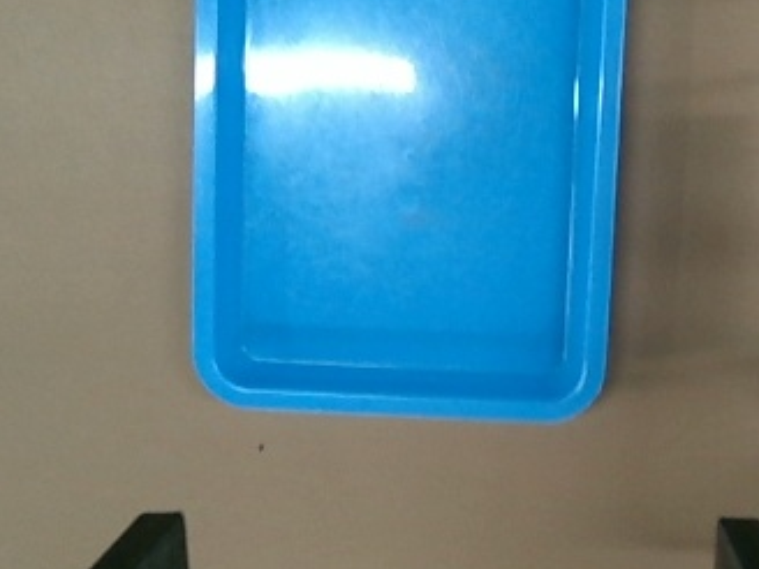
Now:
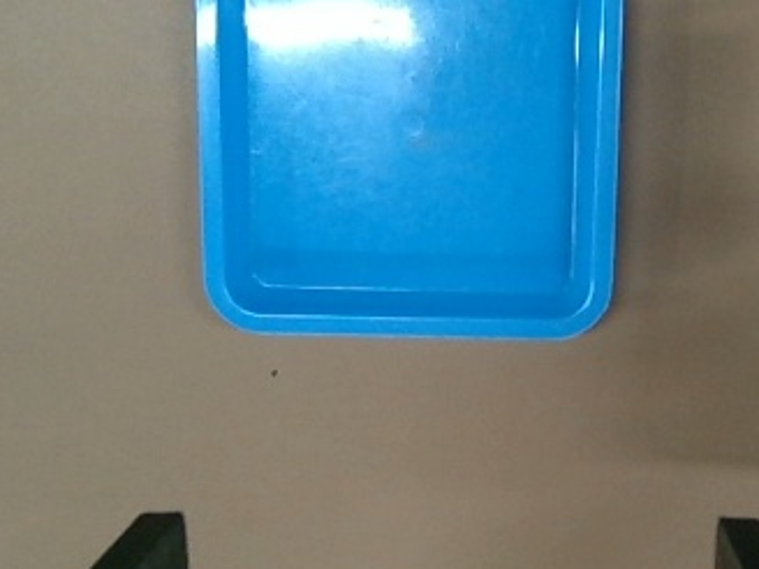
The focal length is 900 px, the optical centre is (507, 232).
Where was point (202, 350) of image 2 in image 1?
[188, 423]
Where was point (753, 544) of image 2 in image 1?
on the gripper
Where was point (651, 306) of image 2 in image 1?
[645, 389]
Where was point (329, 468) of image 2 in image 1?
[314, 547]
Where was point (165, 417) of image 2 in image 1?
[148, 490]
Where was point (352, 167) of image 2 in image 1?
[346, 242]
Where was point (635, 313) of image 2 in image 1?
[628, 396]
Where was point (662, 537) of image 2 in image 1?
out of view
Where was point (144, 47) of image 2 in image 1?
[142, 118]
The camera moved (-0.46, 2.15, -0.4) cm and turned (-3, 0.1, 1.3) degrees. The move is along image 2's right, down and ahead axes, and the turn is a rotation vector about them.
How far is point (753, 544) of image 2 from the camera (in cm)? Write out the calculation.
Match in image 1: it moves with the camera, so can't triangulate
Estimated depth ≈ 13.6 cm
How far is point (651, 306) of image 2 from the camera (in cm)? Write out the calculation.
Match in image 1: (645, 389)
Lens distortion: small
Corrected for the turn = (645, 389) rotated by (3, -0.1, -1.3) degrees = (645, 338)
Parallax in y = 338 - 306 = 32 px
Pixels from centre = 338 - 232 = 106 px
Depth = (focal length * move down - pixels from centre * move ahead) / parallax = (900 * 2.15 - 106 * (-0.4)) / 32 = (1935 - (-42.4)) / 32 = 1977.4 / 32 = 61.8 cm
